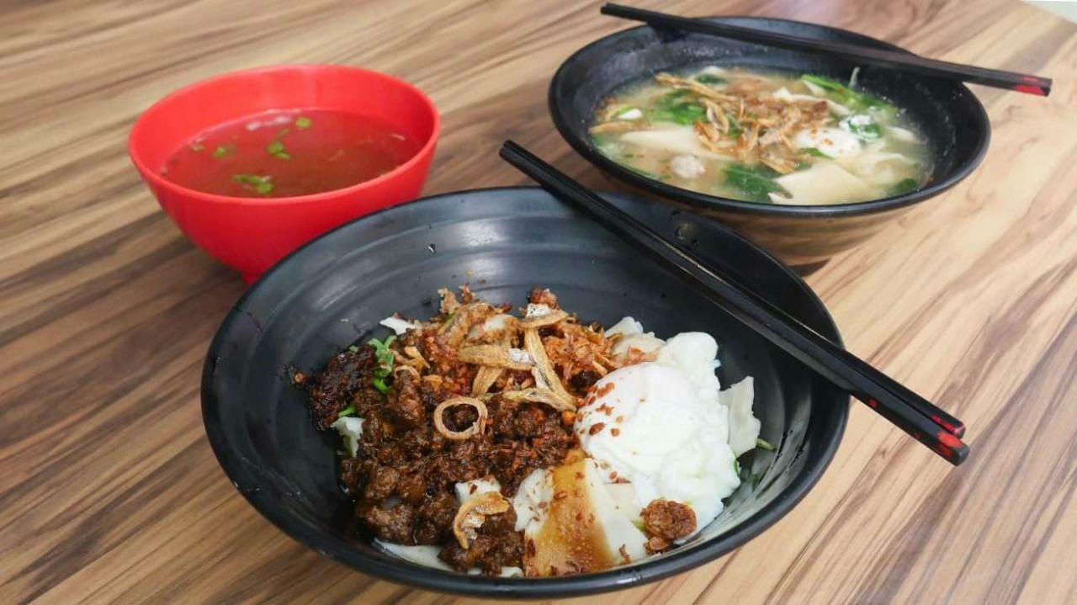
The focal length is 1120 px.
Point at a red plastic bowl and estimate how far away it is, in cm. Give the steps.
Pixel: (281, 215)
Endpoints: (148, 183), (438, 123)
Size in pixels = sqrt((438 - 148)^2 + (183 - 123)^2) = 296 px
True size: about 12.3 cm
Depth = focal length * true size / size in pixels = 1120 * 12.3 / 296 = 46.5 cm
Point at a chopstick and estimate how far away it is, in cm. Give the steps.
Pixel: (753, 312)
Endpoints: (504, 145), (966, 454)
Size in pixels = sqrt((966 - 504)^2 + (454 - 145)^2) = 556 px
True size: about 19.0 cm
Depth = focal length * true size / size in pixels = 1120 * 19.0 / 556 = 38.3 cm
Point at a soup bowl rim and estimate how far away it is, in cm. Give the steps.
Pixel: (761, 205)
Endpoints: (554, 122), (977, 164)
Size in pixels = sqrt((977 - 554)^2 + (164 - 122)^2) = 425 px
True size: about 17.0 cm
Depth = focal length * true size / size in pixels = 1120 * 17.0 / 425 = 44.8 cm
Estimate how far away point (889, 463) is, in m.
0.428
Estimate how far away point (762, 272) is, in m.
0.415
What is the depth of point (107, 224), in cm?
52.2
